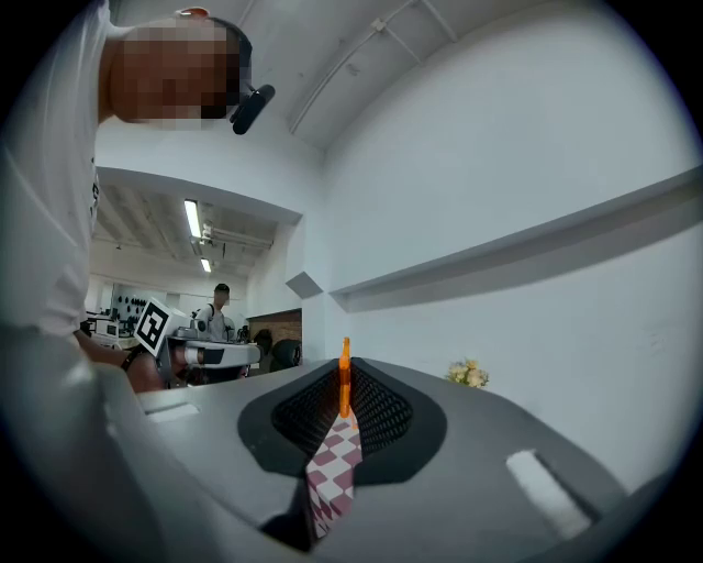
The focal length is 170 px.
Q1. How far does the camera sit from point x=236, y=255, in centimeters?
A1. Somewhere near 424cm.

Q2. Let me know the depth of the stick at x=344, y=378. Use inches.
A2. Approximately 4in.

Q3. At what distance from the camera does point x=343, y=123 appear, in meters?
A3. 1.36m from the camera.

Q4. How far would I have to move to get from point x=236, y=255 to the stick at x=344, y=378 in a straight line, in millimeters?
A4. I get 5367mm.

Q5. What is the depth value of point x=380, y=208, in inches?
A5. Its depth is about 35in.

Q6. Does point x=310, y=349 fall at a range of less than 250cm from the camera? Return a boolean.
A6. true

